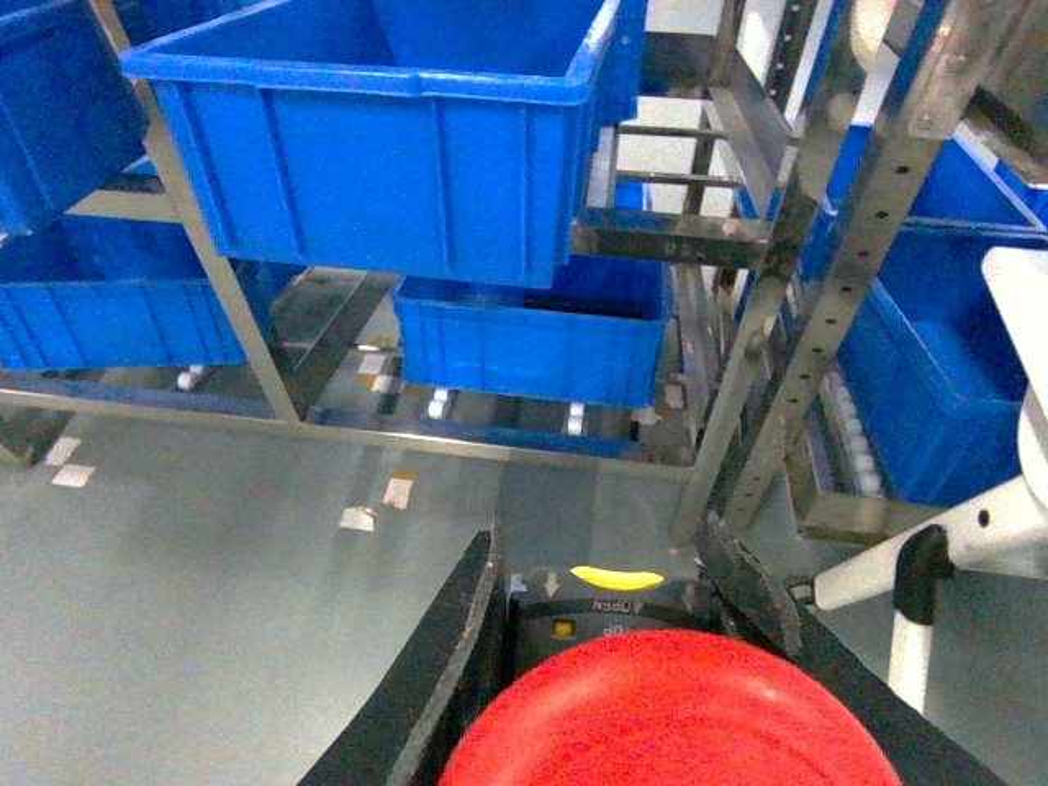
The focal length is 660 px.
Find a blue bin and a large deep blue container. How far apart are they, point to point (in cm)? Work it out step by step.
Blue bin: at (580, 339), depth ~ 100.0 cm
Large deep blue container: at (929, 364), depth ~ 78.4 cm
Gap in the image plane ~ 40.9 cm
Depth gap = 100.0 - 78.4 = 21.6 cm
Total distance = sqrt(gap in the image plane**2 + depth gap**2) = sqrt(40.9**2 + 21.6**2) = 46.3 cm
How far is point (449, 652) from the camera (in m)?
0.07
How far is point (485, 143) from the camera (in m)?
0.49
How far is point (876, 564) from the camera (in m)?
0.85
